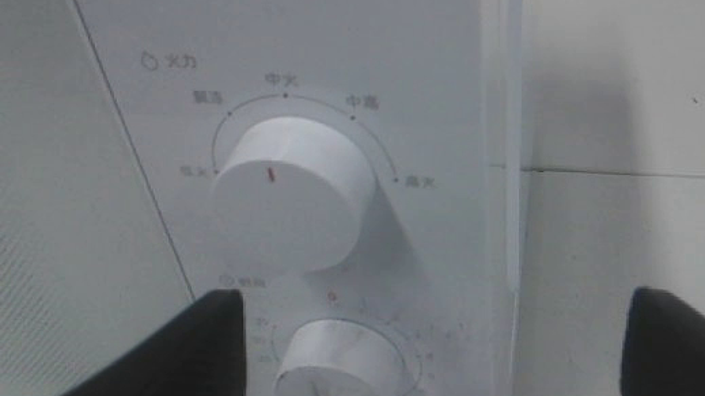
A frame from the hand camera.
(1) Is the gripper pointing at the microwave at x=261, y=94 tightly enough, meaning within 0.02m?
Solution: Nope.
